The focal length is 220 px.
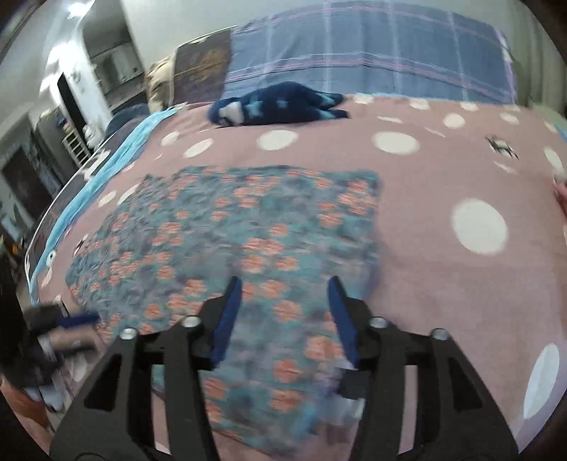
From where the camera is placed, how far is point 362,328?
74 millimetres

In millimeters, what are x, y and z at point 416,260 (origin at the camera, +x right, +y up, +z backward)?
(117, -31, -164)

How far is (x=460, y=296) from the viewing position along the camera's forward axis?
12.7 cm

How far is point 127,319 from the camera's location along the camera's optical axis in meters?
0.17

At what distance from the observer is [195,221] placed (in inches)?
10.08

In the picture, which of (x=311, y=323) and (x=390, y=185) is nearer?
(x=311, y=323)

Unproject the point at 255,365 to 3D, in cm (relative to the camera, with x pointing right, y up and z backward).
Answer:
(-2.0, -10.1, -13.3)

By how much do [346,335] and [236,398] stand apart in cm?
10.6

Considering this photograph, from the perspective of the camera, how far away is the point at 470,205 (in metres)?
0.17

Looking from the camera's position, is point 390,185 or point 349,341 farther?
point 390,185

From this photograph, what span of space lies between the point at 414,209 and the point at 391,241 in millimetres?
50

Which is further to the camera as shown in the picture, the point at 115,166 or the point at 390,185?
the point at 115,166

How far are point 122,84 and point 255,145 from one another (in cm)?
405.3

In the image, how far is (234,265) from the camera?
20.0 cm

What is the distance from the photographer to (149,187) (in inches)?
14.25

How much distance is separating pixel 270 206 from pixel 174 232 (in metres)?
0.13

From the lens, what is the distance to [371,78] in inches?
26.48
